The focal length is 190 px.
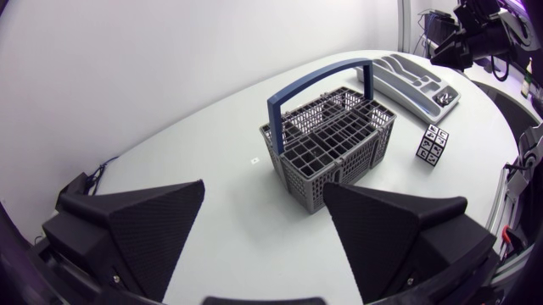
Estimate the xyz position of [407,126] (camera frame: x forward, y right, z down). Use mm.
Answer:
(407, 383, -31)

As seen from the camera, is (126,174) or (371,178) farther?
(126,174)

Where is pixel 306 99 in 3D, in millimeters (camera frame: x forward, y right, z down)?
(597, 138, -124)

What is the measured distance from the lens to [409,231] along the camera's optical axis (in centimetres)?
4.0

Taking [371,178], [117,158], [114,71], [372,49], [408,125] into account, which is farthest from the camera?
[372,49]

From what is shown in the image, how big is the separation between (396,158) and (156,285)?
1.490 ft

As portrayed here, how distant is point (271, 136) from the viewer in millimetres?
283

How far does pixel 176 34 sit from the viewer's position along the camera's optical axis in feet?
1.764

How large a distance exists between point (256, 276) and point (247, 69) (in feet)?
2.272

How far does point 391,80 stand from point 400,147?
0.295m

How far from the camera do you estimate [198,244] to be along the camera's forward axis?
32.2 cm

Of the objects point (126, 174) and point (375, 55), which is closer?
point (126, 174)

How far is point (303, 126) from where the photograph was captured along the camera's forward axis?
1.129 feet

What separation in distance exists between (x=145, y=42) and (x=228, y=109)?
1.272 ft

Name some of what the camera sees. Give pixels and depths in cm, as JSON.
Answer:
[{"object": "basket", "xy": [331, 140], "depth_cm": 30.1}, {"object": "tabletop", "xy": [221, 211], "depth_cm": 37.2}]

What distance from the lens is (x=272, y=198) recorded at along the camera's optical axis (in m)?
0.369

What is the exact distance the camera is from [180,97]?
0.668 metres

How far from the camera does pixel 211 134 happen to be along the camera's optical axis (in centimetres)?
57.7
